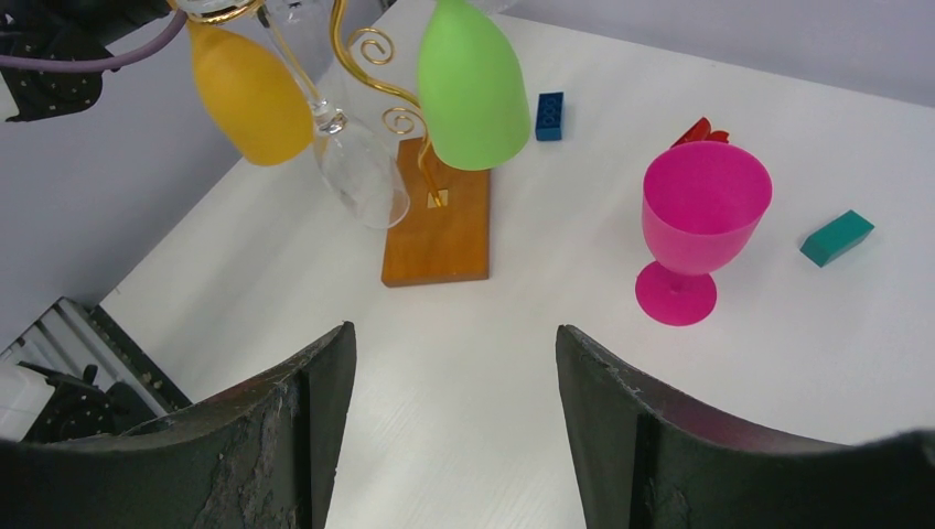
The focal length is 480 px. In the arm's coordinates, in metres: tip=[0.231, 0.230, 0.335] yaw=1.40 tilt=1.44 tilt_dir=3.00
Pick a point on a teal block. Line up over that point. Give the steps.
Teal block: pixel (826, 245)
Going straight down, the gripper lands at: (544, 485)
Offset right in the picture: about 0.277 m
Offset up in the picture: about 0.187 m
Picture right, in the arm's axes = (cos(yaw), sin(yaw)) = (cos(1.40), sin(1.40)) = (0.170, 0.985)
Picture up, in the arm's axes = (-sin(yaw), cos(yaw)) = (-0.985, 0.170)
Move = offset right * picture right + offset up * picture up = 0.277 * (0.170, 0.985) + 0.187 * (-0.985, 0.170) = (-0.137, 0.305) m
Goal = tip + move = (0.231, 0.230) + (-0.137, 0.305) = (0.094, 0.535) m
Length of the move = sqrt((-0.137)^2 + 0.305^2) = 0.334 m
Lined up before moving (within 0.02 m)? 0.334 >= 0.02, so no
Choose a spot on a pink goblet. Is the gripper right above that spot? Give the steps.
Pink goblet: pixel (706, 182)
Going straight down, the gripper lands at: (544, 485)
Offset right in the picture: about 0.153 m
Offset up in the picture: about 0.188 m
Picture right, in the arm's axes = (cos(yaw), sin(yaw)) = (cos(1.40), sin(1.40)) = (0.170, 0.985)
Picture up, in the arm's axes = (-sin(yaw), cos(yaw)) = (-0.985, 0.170)
Move = offset right * picture right + offset up * picture up = 0.153 * (0.170, 0.985) + 0.188 * (-0.985, 0.170) = (-0.159, 0.183) m
Goal = tip + move = (0.231, 0.230) + (-0.159, 0.183) = (0.072, 0.413) m
Length of the move = sqrt((-0.159)^2 + 0.183^2) = 0.242 m
Lined up (within 0.02 m)? 0.242 >= 0.02, so no
